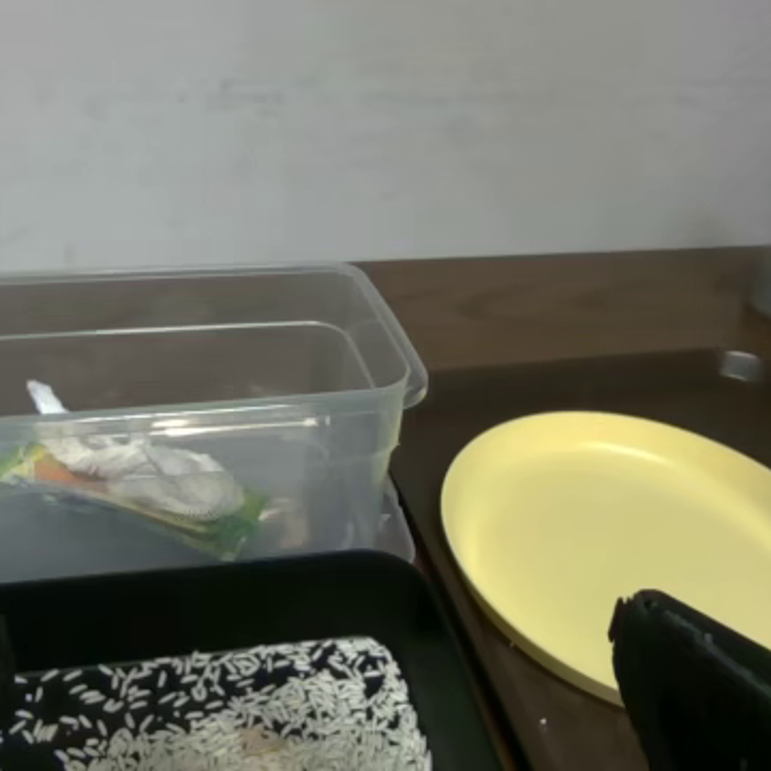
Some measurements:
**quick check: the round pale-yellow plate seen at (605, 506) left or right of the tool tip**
Right

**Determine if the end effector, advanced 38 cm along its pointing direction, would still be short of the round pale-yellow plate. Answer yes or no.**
No

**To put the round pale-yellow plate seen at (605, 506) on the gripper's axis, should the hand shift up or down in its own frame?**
Down

